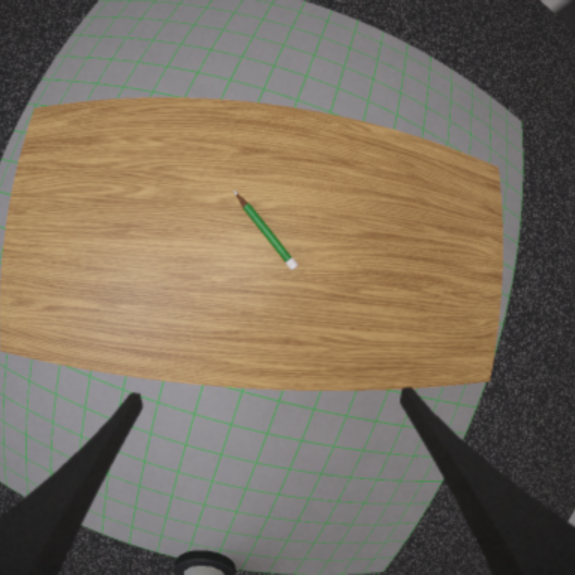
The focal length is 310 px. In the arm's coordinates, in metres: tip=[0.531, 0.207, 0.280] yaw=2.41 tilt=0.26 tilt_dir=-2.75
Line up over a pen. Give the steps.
Pen: at (267, 232)
Going straight down, the gripper lands at: (244, 321)
Offset right in the image ≈ 0.024 m
Offset up in the image ≈ 0.089 m
Image right, in the arm's axes = (cos(yaw), sin(yaw)) = (cos(2.41), sin(2.41)) = (-0.744, 0.668)
Image up, in the arm's axes = (-sin(yaw), cos(yaw)) = (-0.668, -0.744)
Move = offset right * image right + offset up * image up = 0.024 * (-0.744, 0.668) + 0.089 * (-0.668, -0.744) = (-0.077, -0.050) m
Target = tip + move = (0.531, 0.207) + (-0.077, -0.050) = (0.454, 0.157) m
Distance to move = sqrt((-0.077)^2 + (-0.050)^2) = 0.092 m
Lined up before the move (within 0.02 m)? 0.092 >= 0.02, so no
